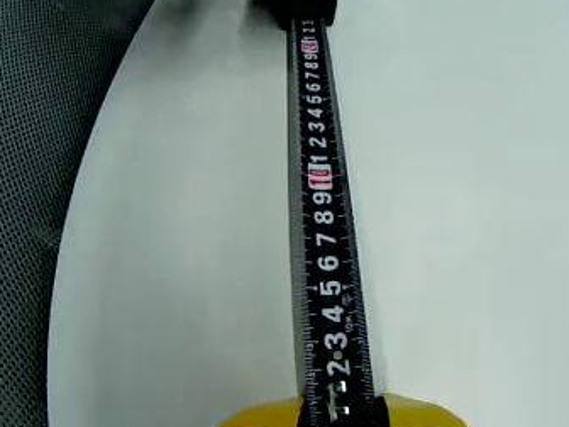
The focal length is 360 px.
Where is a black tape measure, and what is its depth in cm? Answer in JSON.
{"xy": [339, 382], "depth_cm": 11.6}
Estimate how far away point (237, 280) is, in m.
0.148
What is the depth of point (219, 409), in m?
0.125
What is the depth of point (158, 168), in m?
0.175
